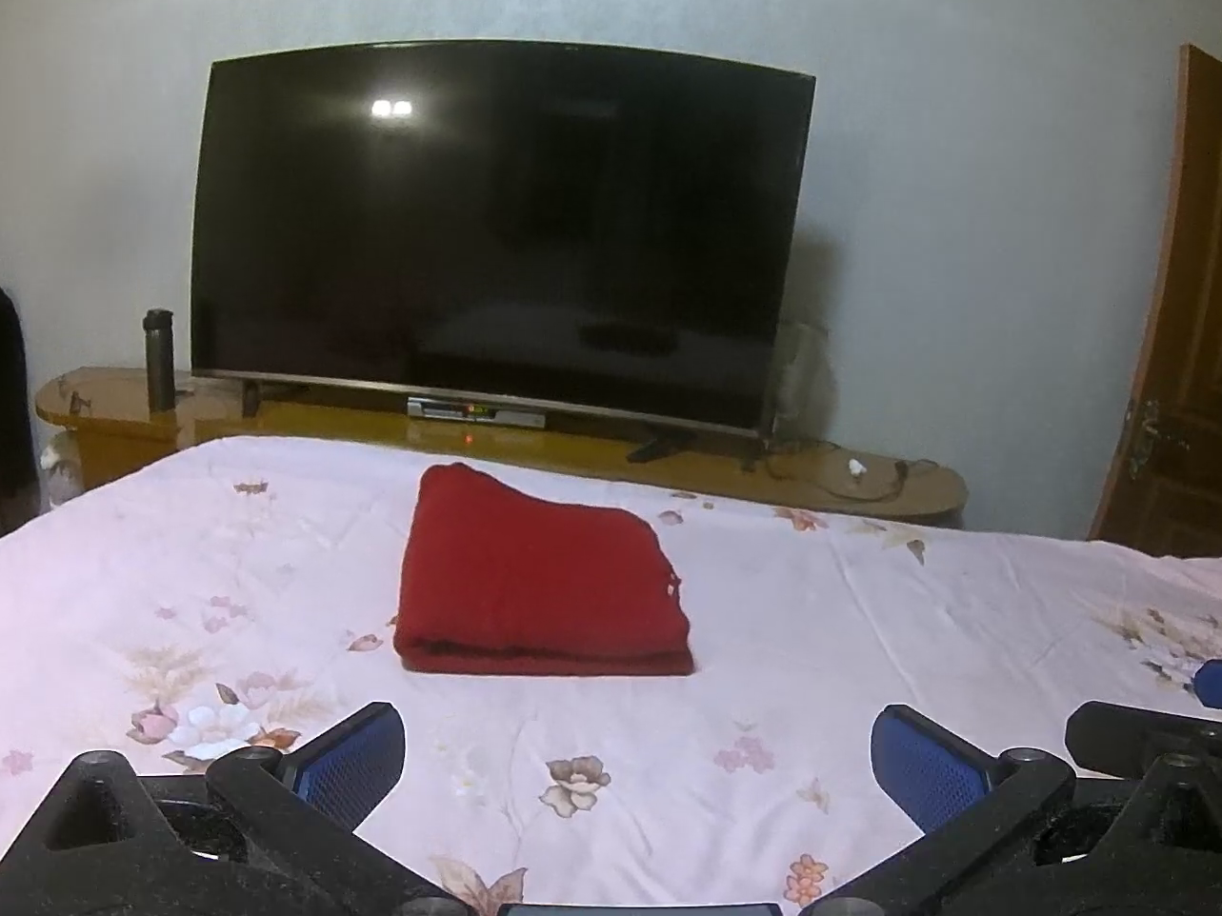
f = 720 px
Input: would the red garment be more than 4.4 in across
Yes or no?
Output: yes
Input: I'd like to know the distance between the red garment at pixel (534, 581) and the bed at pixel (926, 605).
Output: Roughly 16.2 in.
